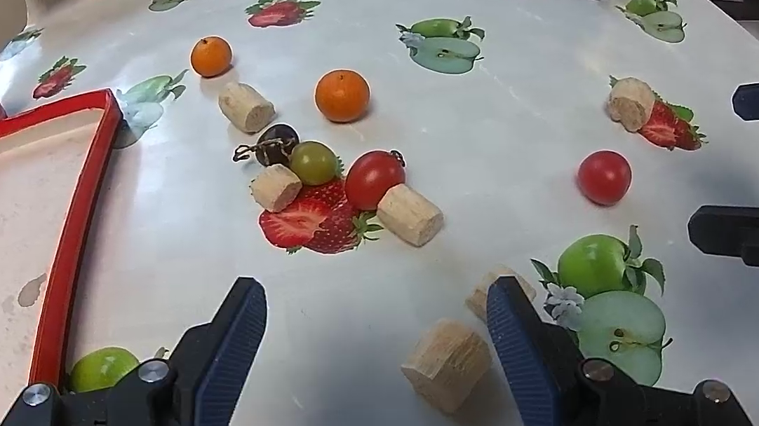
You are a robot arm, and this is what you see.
(1) Sweeping your eyes across this photo in one direction, from which side, right or left, should you start so that the beige block at x=445, y=363 is seen before the red tomato at x=605, y=171?
Solution: left
(2) If a robot mixed up left and right and fetched what it thought was the left one of the beige block at x=445, y=363 and the green tomato at x=313, y=161 in this image, which would it bring, the beige block at x=445, y=363 or the green tomato at x=313, y=161?
Solution: the beige block
(3) First claim: the beige block at x=445, y=363 is closer to the camera than the green tomato at x=313, y=161. Second claim: the green tomato at x=313, y=161 is closer to the camera than the beige block at x=445, y=363. Which should be rejected, the first claim or the second claim?
Solution: the second claim
(4) If a sideways scanning beam hits the red tomato at x=605, y=171 after the green tomato at x=313, y=161, is it travelling toward the left or right?
Solution: right
